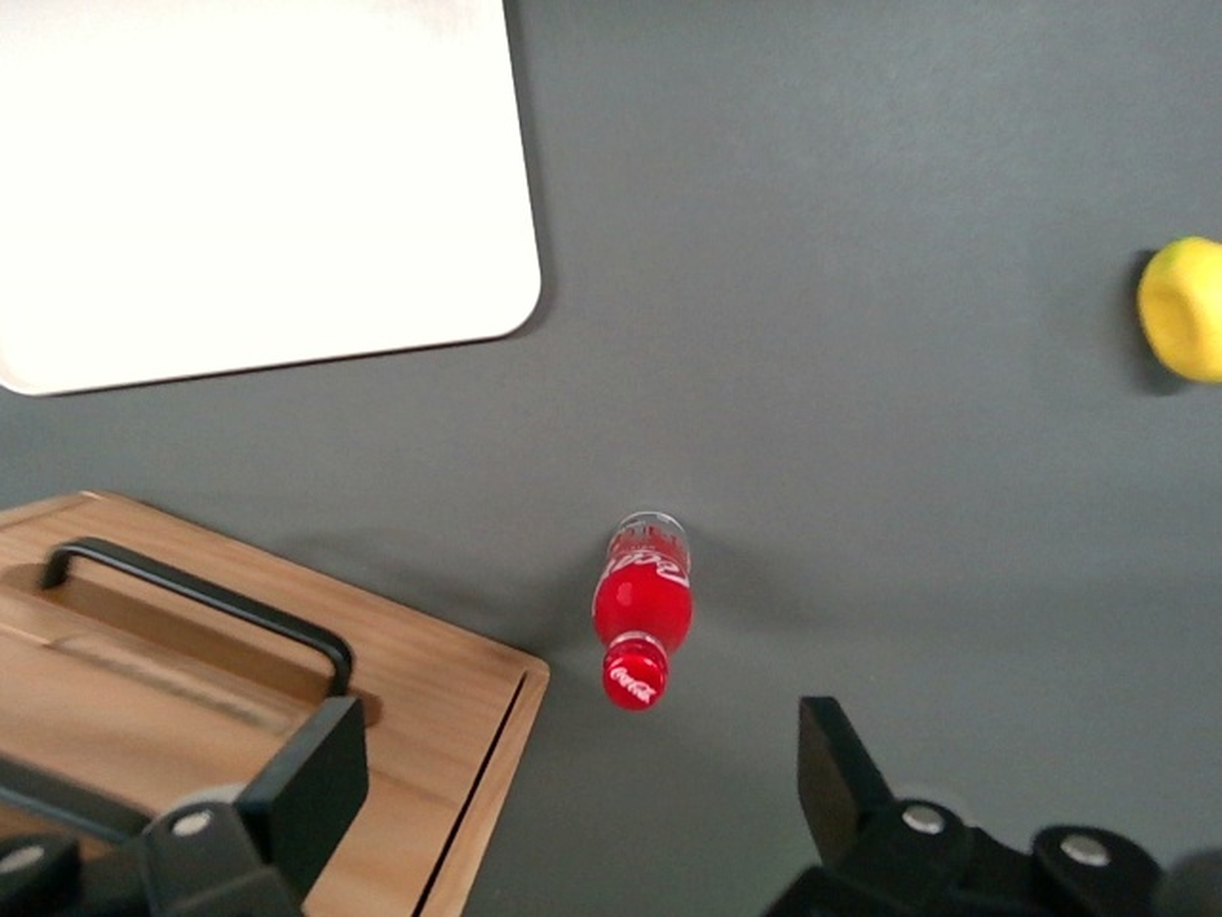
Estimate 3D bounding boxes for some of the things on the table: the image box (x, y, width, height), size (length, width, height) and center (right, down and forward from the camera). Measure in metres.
- red soda bottle: [592, 512, 101, 199], [0.046, 0.040, 0.184], [0.017, 0.065, 0.385] m

